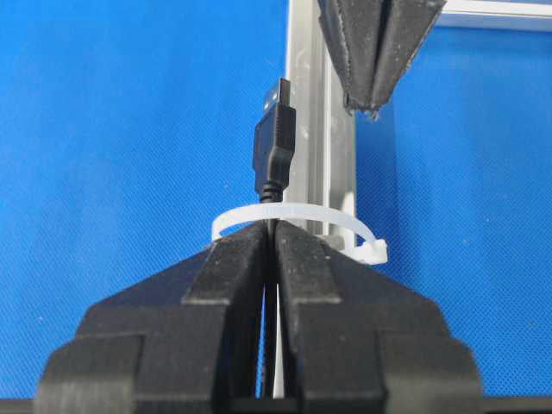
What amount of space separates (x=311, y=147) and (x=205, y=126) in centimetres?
6.1

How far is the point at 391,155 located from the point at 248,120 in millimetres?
68

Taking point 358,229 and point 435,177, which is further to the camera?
point 435,177

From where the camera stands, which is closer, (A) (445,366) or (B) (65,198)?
(A) (445,366)

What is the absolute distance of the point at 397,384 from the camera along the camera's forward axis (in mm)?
66

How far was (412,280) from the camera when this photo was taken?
0.230 metres

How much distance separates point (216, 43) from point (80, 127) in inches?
3.14

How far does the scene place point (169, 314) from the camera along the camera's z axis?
0.076 metres

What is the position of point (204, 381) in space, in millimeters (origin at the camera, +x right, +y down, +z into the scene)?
(-8, 19, 64)

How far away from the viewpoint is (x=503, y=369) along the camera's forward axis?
0.705 ft

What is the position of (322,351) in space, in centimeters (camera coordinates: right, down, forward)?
(0.6, 1.7, 7.1)

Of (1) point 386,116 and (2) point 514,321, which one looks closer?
(2) point 514,321

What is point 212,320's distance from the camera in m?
0.075

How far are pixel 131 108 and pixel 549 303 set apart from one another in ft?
0.666

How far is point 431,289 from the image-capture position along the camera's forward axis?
228 mm

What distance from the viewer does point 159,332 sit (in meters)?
0.073

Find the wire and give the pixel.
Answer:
[273, 159]

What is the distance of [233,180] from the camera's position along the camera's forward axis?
250mm
